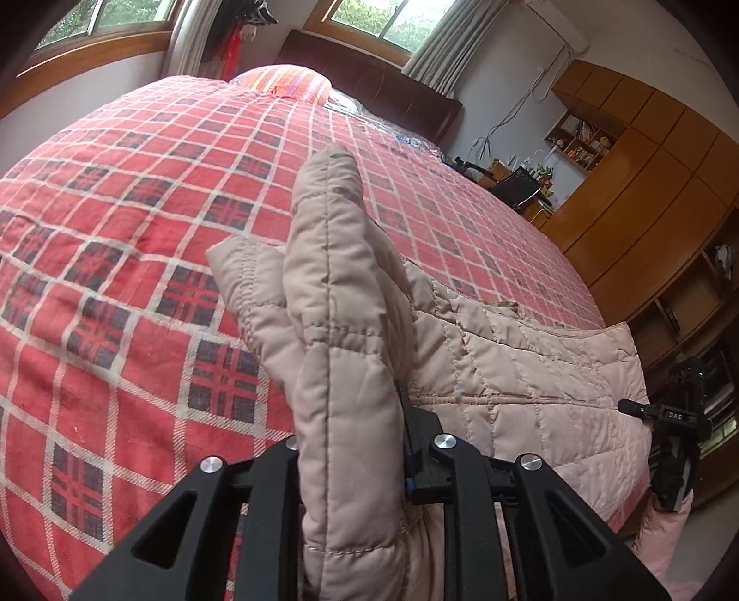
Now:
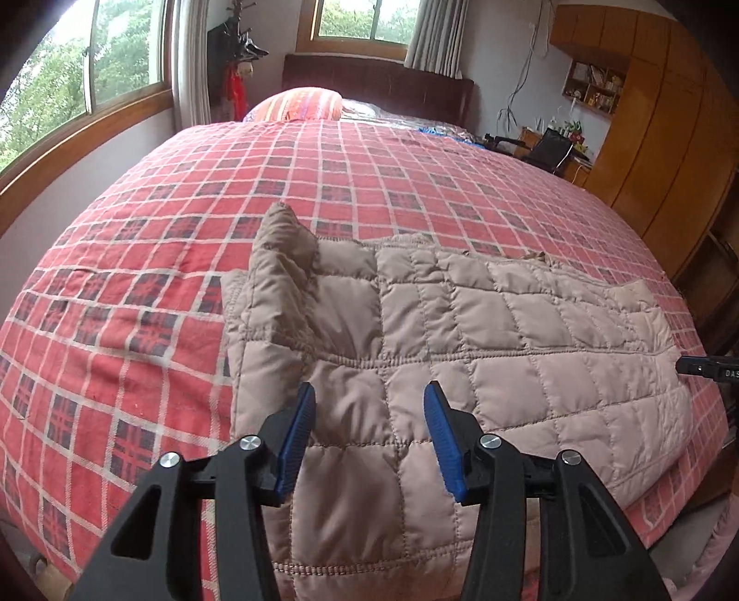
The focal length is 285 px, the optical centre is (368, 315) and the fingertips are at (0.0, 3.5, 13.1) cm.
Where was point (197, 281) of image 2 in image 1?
[157, 269]
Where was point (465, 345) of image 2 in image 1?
[488, 389]
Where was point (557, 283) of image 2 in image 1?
[539, 341]
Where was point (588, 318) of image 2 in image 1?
[567, 375]
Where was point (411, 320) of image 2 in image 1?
[441, 355]
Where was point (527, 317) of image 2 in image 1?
[527, 369]
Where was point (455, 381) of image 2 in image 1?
[483, 430]
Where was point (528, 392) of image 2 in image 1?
[531, 444]
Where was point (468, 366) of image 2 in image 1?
[491, 413]
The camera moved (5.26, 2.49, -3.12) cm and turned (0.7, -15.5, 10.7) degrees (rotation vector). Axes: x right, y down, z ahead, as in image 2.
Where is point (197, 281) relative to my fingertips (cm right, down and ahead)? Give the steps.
Match in image 1: (157, 269)
Lens distortion: too large to triangulate
Estimated depth: about 23.3 cm
Right of the camera: about -16.3 cm
Down from the camera: about -3.2 cm
From the fingertips = (right, down, depth) - fingertips = (-16.3, -3.2, 23.3) - (0.0, 3.5, 13.1) = (-16.3, -6.7, 10.2) cm
Between the fingers? no
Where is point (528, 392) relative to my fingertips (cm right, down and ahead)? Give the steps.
Match in image 1: (531, 444)
Lens distortion: too large to triangulate
Estimated depth: about 15.6 cm
Right of the camera: about 10.2 cm
Down from the camera: about 4.9 cm
From the fingertips = (right, down, depth) - fingertips = (10.2, 4.9, 15.6) - (0.0, 3.5, 13.1) = (10.2, 1.4, 2.5) cm
Between the fingers? no
